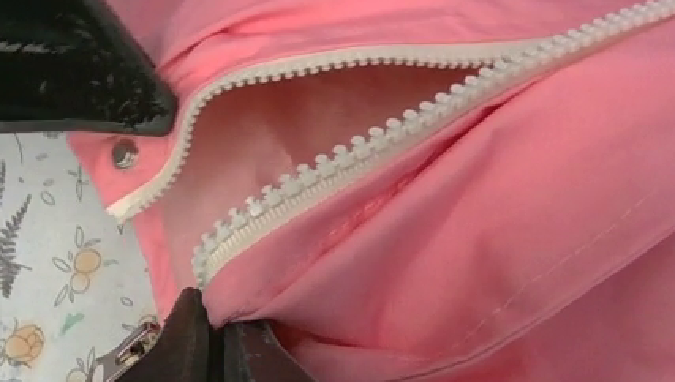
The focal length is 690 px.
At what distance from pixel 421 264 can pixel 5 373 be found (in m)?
0.20

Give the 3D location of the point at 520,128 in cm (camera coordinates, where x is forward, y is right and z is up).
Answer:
(17.2, 4.2, 1.5)

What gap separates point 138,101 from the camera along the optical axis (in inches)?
7.72

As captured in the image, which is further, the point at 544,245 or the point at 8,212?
the point at 8,212

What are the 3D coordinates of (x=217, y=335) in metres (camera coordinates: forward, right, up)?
(0.117, -0.021, -0.025)

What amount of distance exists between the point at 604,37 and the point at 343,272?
0.10m

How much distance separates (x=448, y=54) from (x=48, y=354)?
193 millimetres

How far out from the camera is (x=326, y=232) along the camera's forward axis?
139mm

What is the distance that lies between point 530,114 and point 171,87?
0.335 ft

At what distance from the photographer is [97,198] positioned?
0.29 meters

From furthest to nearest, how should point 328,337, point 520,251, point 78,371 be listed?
1. point 78,371
2. point 520,251
3. point 328,337

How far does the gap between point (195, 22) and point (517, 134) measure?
10.5 cm

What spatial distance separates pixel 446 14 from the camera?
0.22m

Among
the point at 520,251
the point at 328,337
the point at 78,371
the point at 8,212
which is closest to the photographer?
the point at 328,337

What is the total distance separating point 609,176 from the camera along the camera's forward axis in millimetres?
174

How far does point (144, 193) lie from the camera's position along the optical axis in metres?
0.21

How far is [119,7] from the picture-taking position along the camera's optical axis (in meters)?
0.27

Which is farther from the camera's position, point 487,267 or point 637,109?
point 637,109

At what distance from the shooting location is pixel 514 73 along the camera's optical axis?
0.18 m

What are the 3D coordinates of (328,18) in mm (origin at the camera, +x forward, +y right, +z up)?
(213, -4, 53)

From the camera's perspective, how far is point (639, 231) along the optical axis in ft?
0.56

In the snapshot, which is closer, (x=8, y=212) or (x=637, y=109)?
(x=637, y=109)
